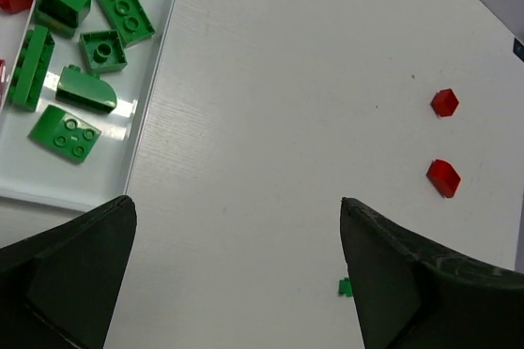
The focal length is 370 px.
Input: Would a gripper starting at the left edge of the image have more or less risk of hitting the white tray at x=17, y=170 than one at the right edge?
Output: More
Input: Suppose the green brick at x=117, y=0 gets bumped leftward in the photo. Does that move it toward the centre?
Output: No
